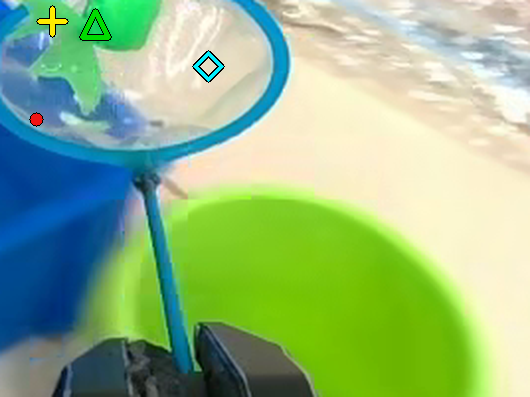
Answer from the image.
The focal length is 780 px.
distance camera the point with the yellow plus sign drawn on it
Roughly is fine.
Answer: Around 0.19 metres.
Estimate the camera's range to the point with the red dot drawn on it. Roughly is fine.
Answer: Around 0.17 metres.
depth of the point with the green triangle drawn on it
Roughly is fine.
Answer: Around 0.19 metres.
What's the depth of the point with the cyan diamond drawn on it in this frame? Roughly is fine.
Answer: Around 0.19 metres.
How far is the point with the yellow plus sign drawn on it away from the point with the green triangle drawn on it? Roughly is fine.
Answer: Around 0.01 metres.
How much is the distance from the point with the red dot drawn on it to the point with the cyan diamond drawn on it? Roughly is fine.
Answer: Around 0.04 metres.
